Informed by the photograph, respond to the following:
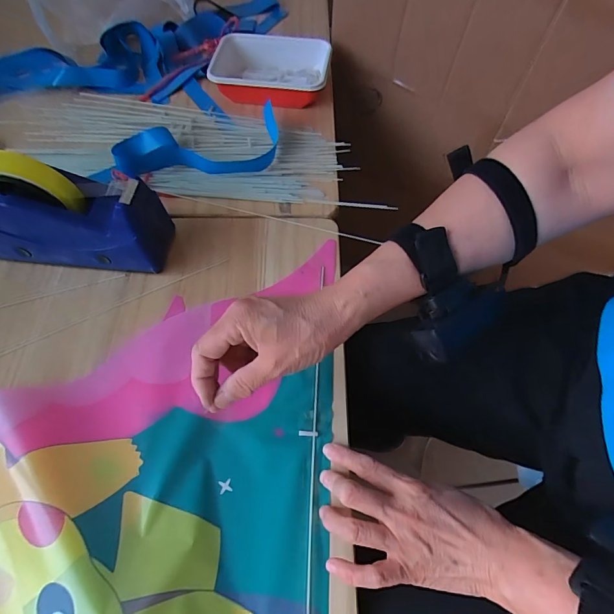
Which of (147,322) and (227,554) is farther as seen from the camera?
(147,322)

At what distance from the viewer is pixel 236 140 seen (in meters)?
0.535

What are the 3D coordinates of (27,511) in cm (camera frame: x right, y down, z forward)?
(-22.8, 16.7, 31.6)

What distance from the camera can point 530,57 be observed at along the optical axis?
1.606 feet

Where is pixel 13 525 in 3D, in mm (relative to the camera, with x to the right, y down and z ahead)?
(-240, 178, 316)

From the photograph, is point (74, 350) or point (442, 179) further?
point (442, 179)

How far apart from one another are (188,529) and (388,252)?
0.273 meters

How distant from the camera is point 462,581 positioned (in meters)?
0.280

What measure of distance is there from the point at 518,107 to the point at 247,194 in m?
0.393

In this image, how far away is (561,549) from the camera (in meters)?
0.258

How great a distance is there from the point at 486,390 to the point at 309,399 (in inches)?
6.71

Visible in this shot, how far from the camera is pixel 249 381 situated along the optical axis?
28.2 centimetres

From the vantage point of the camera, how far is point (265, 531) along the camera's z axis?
329 mm

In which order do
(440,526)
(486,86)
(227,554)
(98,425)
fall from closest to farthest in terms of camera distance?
(440,526), (227,554), (98,425), (486,86)

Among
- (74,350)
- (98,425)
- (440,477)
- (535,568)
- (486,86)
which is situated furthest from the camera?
(440,477)

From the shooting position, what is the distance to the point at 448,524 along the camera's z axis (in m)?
0.286

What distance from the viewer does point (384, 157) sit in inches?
26.73

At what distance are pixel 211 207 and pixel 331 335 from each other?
0.286m

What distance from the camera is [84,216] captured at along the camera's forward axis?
0.383m

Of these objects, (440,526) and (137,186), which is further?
(137,186)

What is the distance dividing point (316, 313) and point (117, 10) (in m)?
0.786

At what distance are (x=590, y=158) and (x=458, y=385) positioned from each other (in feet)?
0.718

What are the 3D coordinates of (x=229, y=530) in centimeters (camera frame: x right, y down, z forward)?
(-6.5, 18.8, 32.6)
